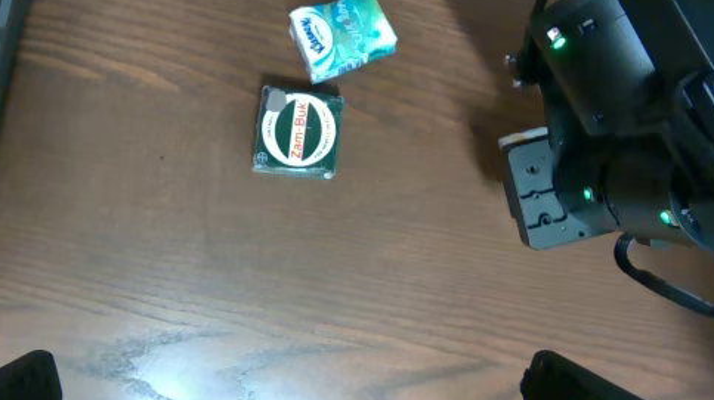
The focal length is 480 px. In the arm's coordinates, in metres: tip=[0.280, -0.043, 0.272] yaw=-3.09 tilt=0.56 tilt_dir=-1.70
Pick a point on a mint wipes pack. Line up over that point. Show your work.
Mint wipes pack: at (340, 31)
Where the gripper would land: (244, 287)
Error right in the picture ~ 0.066 m
Error up in the picture ~ 0.191 m
Picture right, in the arm's axes = (cos(yaw), sin(yaw)) = (cos(-3.09), sin(-3.09)) = (-0.999, -0.052)
Picture up, in the arm's axes = (-sin(yaw), cos(yaw)) = (0.052, -0.999)
Move = error right * picture right + error up * picture up = 0.066 * (-0.999, -0.052) + 0.191 * (0.052, -0.999) = (-0.056, -0.194) m
New position = tip + move = (0.280, -0.043) + (-0.056, -0.194) = (0.224, -0.237) m
Distance to move = sqrt((-0.056)**2 + (-0.194)**2) = 0.202 m
Lined up to begin with (within 0.02 m)? 0.202 >= 0.02, so no
